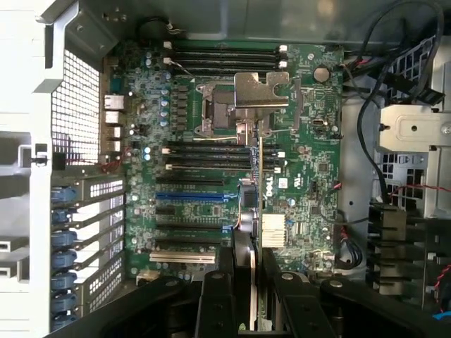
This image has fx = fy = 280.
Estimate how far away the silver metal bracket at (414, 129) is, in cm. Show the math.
Actual size ≈ 4.7 cm
Edge pixels: (414, 105), (414, 151)
Size in pixels = 151 − 105 = 46 px
Distance = focal length × actual size / size in pixels = 280 × 4.7 / 46 = 28.6 cm
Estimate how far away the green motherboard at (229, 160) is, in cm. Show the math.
Actual size ≈ 28.3 cm
Edge pixels: (124, 158), (338, 164)
Size in pixels = √((338 − 124)² + (164 − 158)²) = 214 px
Distance = focal length × actual size / size in pixels = 280 × 28.3 / 214 = 37.0 cm
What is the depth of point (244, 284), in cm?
12.6
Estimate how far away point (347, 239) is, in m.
0.367
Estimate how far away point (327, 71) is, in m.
0.356
